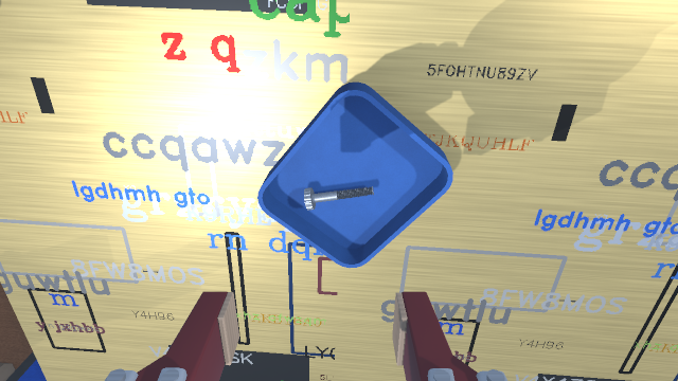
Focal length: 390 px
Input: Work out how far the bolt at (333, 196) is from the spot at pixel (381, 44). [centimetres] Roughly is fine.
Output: 9
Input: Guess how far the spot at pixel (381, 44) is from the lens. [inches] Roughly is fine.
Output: 8
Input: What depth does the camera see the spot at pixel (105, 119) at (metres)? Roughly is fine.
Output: 0.25
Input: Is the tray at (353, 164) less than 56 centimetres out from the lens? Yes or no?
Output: yes
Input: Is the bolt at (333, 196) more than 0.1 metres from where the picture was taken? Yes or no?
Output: yes
